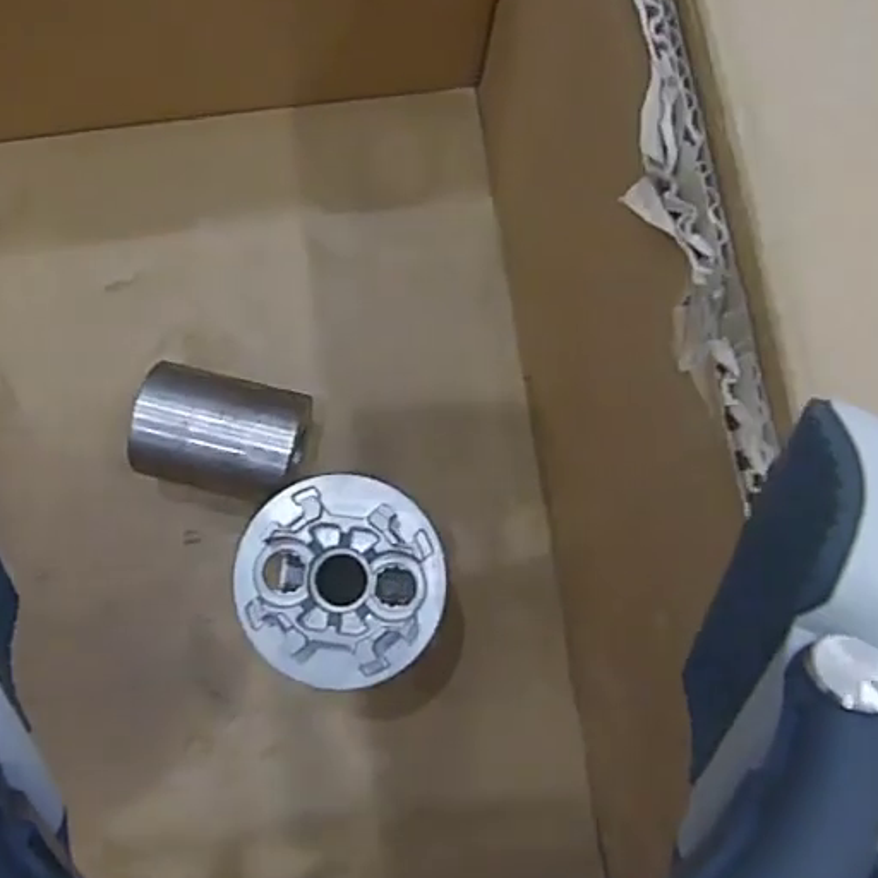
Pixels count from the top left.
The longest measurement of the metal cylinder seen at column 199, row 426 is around 5.3 cm.
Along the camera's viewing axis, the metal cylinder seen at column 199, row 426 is 25.0 cm out.
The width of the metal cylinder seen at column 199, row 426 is 3.5 cm.
